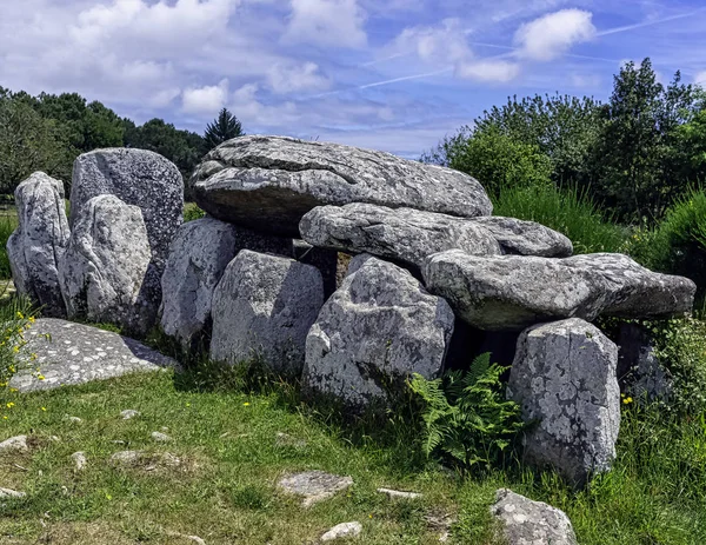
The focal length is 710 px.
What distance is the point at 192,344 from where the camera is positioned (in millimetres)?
10258

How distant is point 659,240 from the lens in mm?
11961

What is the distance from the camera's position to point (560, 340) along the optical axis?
671cm

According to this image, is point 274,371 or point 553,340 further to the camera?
point 274,371

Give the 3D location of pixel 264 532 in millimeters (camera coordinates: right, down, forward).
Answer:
(-704, 2060, 5605)

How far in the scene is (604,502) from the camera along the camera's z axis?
6141mm

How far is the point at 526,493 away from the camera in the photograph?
634 centimetres

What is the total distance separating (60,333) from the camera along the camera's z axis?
1039cm

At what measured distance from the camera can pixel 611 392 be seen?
6.59 m

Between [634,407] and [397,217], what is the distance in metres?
3.47

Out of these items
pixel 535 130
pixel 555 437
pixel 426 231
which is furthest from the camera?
pixel 535 130

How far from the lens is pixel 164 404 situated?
8.35 metres

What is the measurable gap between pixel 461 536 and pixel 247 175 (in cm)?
593

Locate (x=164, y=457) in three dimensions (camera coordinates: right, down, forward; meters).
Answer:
(-1.80, 1.76, 6.74)

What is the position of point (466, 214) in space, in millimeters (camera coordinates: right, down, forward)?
(1689, -858, 10523)

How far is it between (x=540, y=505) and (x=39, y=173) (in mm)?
11173

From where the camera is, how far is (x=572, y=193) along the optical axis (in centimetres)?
1323

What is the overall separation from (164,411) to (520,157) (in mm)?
11816

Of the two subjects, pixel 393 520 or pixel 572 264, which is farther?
pixel 572 264

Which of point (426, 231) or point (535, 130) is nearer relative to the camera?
point (426, 231)

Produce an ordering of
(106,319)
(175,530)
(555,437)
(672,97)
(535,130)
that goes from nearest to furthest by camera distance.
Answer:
(175,530) < (555,437) < (106,319) < (672,97) < (535,130)

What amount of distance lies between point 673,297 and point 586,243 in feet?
11.5

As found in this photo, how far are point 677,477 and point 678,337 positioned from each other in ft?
6.24
